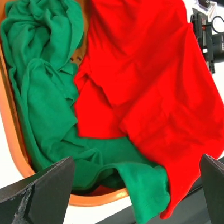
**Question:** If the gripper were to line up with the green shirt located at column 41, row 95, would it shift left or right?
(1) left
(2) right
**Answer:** (1)

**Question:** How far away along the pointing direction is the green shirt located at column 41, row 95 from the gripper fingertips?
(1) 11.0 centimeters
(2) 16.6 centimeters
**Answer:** (2)

